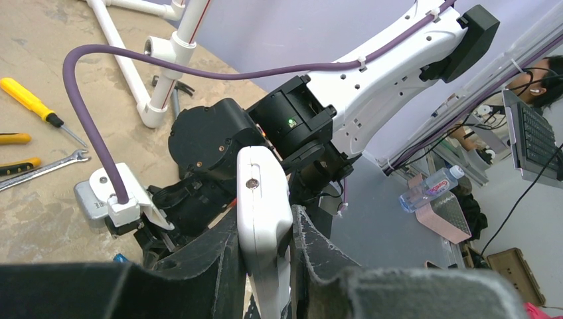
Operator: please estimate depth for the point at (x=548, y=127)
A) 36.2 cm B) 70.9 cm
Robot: B
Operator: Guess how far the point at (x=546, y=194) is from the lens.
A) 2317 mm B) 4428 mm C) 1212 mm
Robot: A
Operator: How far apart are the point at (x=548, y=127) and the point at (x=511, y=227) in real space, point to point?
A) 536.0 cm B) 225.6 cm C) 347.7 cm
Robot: B
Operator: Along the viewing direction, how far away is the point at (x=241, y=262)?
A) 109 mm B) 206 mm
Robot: A
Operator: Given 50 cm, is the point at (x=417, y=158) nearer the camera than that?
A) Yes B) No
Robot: B
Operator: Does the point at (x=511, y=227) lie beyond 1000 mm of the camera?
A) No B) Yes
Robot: B
